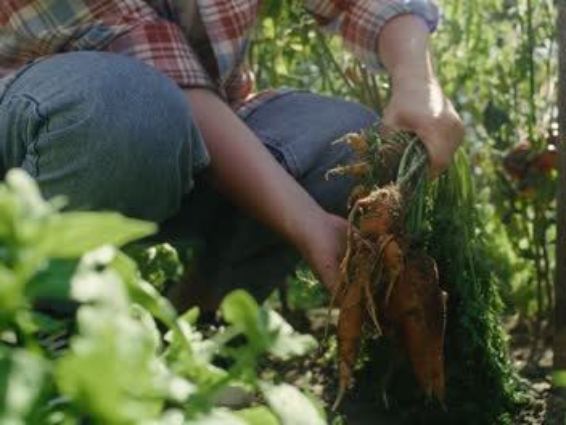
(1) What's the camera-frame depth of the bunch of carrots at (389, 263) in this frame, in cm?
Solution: 133.0 cm
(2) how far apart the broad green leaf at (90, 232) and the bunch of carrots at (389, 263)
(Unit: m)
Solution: 0.554 m
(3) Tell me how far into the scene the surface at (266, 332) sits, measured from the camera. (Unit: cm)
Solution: 86.3 cm
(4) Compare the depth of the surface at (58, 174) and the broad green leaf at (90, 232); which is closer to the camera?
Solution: the broad green leaf at (90, 232)
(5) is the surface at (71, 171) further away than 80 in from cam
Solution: no
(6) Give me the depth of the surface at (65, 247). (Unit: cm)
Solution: 81.1 cm
